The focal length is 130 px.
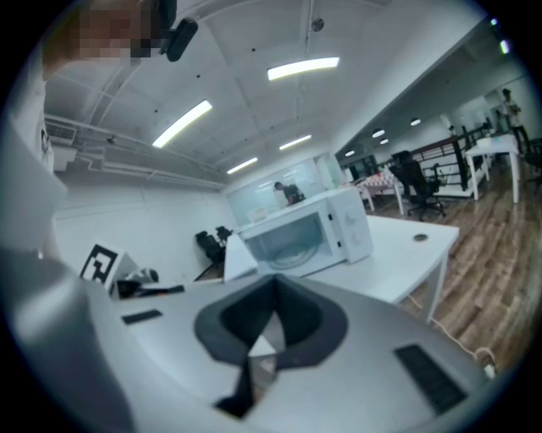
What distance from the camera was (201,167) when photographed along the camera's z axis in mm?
4326

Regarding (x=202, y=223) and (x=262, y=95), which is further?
(x=202, y=223)

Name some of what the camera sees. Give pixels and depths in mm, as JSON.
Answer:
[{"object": "microwave", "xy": [309, 233], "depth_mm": 629}]

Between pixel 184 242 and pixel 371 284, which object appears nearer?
pixel 371 284

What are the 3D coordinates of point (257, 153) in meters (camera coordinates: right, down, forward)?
(-0.737, -2.640, 5.390)

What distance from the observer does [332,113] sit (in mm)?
3732

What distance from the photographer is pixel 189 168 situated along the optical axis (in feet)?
12.387

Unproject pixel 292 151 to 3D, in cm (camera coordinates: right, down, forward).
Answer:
(80.7, -266.9, 527.7)

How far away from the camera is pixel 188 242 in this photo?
308.6cm

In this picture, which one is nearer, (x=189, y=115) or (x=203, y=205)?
(x=189, y=115)

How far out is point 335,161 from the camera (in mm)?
5077

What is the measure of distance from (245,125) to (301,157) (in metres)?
2.709

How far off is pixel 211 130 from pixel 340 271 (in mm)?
4399

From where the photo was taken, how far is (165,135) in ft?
5.069

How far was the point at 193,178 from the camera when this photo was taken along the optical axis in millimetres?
3526

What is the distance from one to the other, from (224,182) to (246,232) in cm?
588.0

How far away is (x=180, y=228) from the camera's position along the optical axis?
300.6 cm

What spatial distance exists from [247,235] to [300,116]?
199.03 inches
